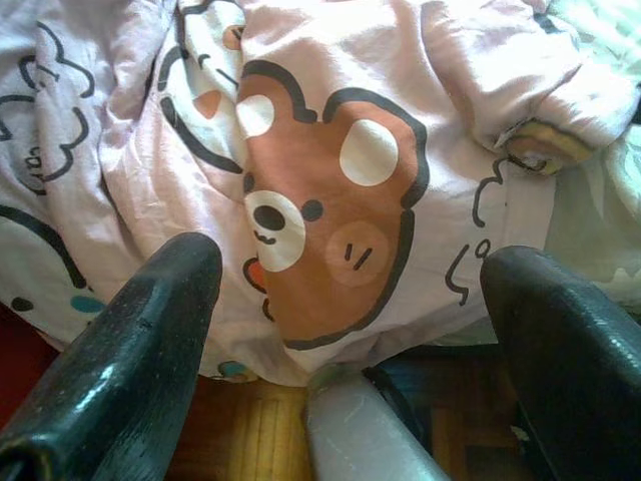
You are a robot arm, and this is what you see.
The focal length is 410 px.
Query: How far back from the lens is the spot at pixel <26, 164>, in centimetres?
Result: Estimated at 30.3 centimetres.
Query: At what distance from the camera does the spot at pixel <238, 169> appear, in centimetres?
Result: The depth is 30.4 centimetres.
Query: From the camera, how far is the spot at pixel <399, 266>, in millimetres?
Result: It's roughly 280 millimetres from the lens.
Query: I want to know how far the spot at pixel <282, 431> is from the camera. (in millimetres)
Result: 664 millimetres or so.
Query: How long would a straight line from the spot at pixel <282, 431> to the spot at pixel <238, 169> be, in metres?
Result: About 0.518 metres.
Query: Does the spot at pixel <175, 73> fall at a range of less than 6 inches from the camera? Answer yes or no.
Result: no
